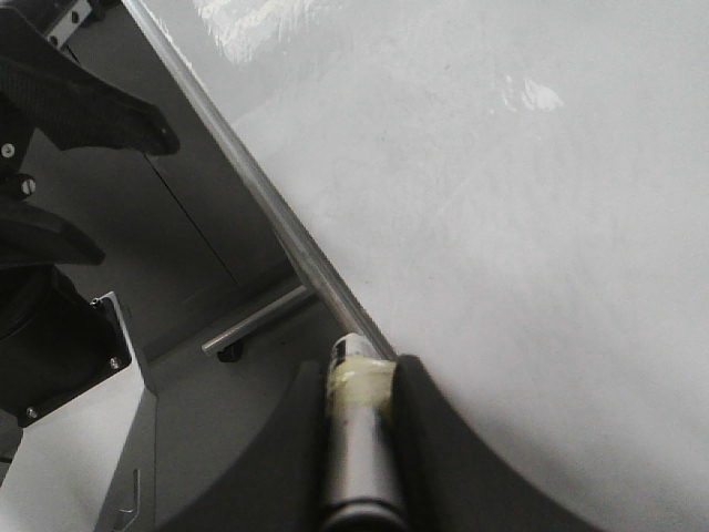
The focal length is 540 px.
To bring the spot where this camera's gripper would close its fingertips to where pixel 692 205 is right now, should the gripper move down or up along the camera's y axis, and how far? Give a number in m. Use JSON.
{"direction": "up", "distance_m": 0.047}

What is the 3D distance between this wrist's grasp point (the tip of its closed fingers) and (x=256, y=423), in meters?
1.255

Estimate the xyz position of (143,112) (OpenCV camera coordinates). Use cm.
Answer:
(-7.9, -5.2, 20.0)

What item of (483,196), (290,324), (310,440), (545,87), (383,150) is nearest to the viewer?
(310,440)

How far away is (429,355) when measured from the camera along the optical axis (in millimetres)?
254

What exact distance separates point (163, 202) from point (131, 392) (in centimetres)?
71.8

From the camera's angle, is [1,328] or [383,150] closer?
[383,150]

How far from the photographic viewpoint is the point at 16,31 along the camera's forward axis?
0.184m

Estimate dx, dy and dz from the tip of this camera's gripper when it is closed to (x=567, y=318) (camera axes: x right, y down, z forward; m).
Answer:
(0.078, -0.008, 0.087)

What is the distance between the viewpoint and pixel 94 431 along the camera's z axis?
410mm

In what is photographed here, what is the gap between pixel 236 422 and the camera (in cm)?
130.4

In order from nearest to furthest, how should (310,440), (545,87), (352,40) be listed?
(310,440), (545,87), (352,40)

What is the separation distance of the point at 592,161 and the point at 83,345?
0.375 metres

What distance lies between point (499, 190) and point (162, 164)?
0.898 m

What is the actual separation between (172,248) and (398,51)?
39.20 inches

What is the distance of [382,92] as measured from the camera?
0.284 meters

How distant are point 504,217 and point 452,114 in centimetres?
5.6

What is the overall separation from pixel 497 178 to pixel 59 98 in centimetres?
17.2

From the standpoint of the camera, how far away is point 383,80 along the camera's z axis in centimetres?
28.4

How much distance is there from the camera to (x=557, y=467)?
20.7 cm

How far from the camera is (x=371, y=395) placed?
4.00 inches

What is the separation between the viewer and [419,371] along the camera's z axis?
0.106 metres

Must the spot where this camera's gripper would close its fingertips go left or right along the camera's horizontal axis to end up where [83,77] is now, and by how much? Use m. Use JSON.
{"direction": "left", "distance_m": 0.097}

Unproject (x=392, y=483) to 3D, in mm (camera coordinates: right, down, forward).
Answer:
(5, 33, 80)

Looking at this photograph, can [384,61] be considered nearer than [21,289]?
Yes

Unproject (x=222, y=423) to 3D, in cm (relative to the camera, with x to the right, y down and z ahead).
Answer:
(-33.0, 40.8, 131.3)
